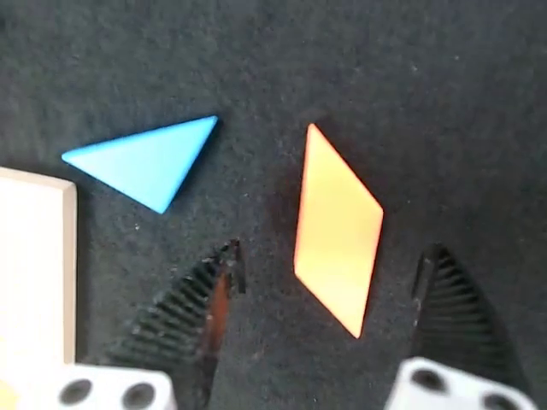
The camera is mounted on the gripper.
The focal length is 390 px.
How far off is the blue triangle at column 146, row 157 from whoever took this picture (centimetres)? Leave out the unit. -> 11.6
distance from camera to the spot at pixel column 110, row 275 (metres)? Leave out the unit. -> 0.140
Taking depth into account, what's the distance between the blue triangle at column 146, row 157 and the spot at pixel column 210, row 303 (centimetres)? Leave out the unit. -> 4.8
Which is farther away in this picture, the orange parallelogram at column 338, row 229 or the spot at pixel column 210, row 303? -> orange parallelogram at column 338, row 229
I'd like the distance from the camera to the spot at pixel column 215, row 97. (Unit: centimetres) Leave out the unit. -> 11.6
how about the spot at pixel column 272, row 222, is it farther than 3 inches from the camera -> Yes.
